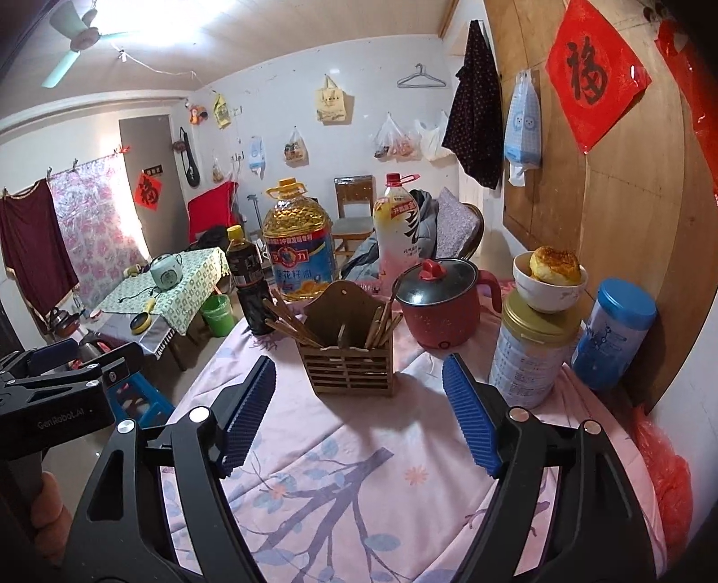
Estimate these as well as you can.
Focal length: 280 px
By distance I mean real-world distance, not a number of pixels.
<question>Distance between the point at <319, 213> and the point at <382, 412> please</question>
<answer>0.45 m.</answer>
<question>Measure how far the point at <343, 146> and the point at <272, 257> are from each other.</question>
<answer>2.09 m.</answer>
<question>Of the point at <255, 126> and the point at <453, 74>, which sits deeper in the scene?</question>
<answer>The point at <255, 126>.</answer>
